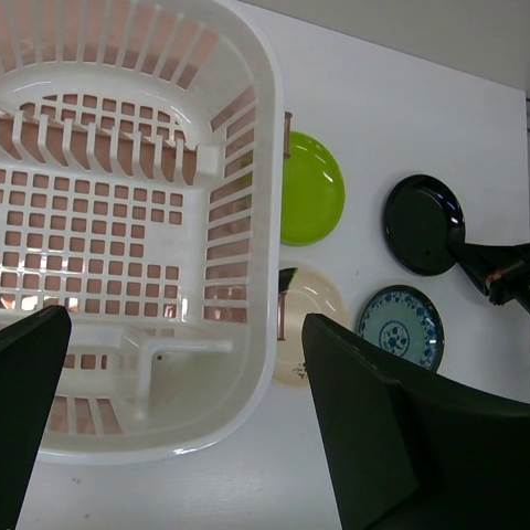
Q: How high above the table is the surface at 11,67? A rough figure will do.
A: 0.03 metres
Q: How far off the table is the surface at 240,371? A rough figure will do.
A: 0.15 metres
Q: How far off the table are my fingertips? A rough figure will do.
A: 0.36 metres
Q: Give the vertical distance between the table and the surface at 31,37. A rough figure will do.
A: 0.06 metres
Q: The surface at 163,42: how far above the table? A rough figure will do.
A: 0.07 metres
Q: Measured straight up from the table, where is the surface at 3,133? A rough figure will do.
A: 0.04 metres
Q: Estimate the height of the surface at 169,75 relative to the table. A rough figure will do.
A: 0.03 metres
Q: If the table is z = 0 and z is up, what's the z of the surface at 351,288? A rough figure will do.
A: 0.00 metres
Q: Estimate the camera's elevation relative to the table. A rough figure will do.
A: 0.50 metres
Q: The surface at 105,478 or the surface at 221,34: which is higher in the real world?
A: The surface at 221,34
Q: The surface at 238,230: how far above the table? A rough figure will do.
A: 0.11 metres
